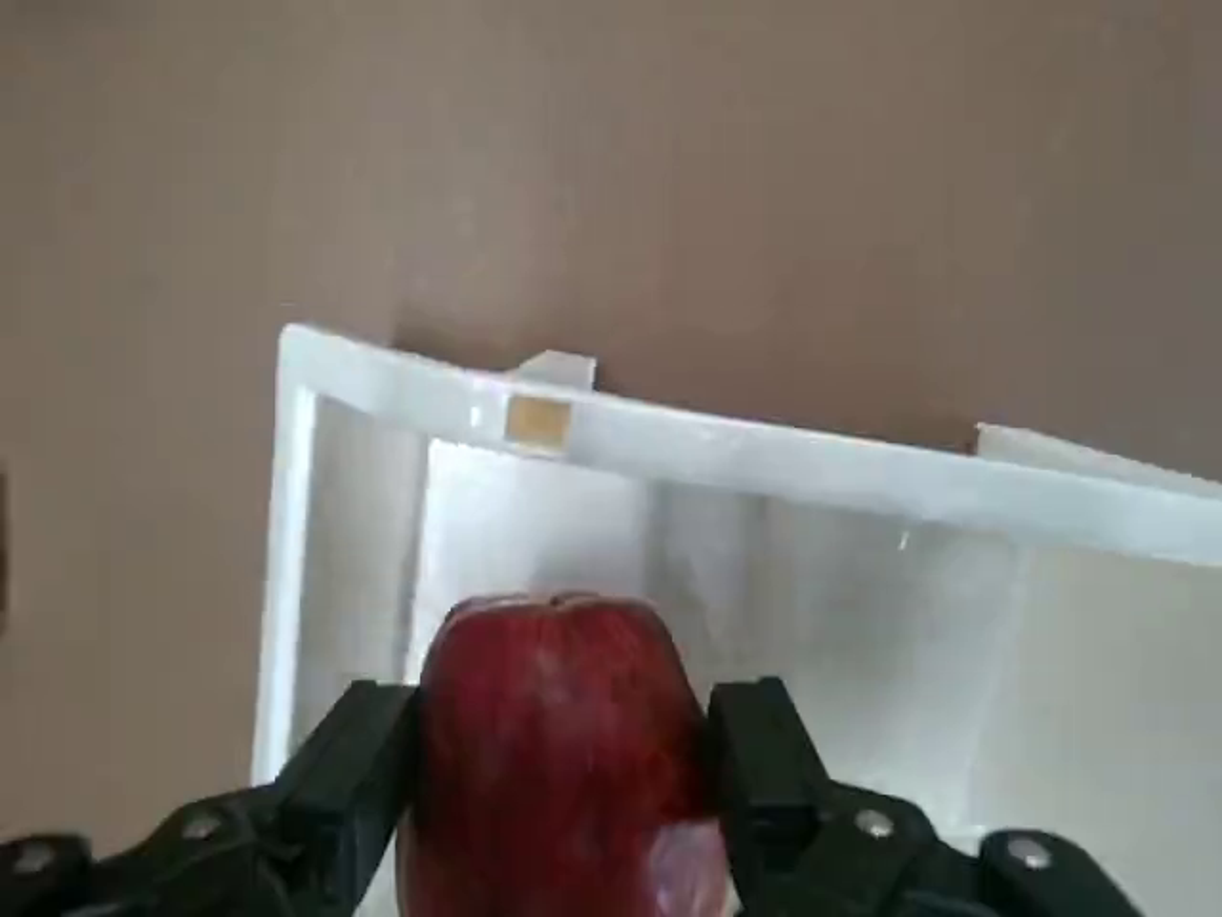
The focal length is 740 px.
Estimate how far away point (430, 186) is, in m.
0.215
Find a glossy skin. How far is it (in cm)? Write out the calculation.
Location: (562, 807)
Edge pixels: (424, 755), (699, 755)
Size in the image = 699 - 424 = 275 px
Physical size ~ 4.8 cm
Depth = focal length * physical size / size in the image = 740 * 4.8 / 275 = 12.9 cm
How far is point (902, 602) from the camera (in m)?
0.241
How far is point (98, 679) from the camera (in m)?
0.241
